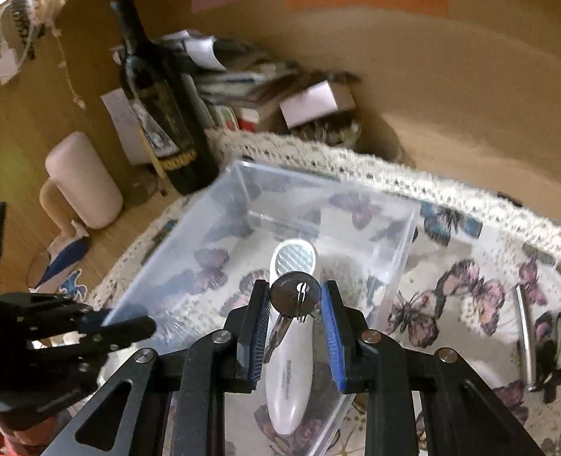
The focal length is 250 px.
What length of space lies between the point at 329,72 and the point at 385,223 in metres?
0.235

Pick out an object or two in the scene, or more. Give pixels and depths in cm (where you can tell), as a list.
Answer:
- metal bar [526,337]
- bin [366,202]: 17.7 cm

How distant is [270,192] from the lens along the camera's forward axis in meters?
0.229

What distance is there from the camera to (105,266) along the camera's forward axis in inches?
11.49

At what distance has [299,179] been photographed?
0.197 m

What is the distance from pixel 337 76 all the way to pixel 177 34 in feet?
0.645

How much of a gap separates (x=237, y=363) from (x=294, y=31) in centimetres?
36.7

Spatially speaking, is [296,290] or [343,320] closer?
[343,320]

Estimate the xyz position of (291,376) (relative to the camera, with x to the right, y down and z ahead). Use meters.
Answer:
(0.006, 0.097, 0.146)

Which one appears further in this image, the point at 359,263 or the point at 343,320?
the point at 359,263

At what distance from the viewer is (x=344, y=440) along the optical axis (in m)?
0.127

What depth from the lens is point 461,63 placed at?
0.185 metres

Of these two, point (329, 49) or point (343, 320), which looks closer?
point (343, 320)

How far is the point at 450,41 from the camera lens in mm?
173

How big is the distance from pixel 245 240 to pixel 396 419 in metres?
0.228

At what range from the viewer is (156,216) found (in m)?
0.334

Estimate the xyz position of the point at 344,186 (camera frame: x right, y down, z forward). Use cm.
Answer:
(4.6, -3.0, 17.7)

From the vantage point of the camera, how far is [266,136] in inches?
11.60
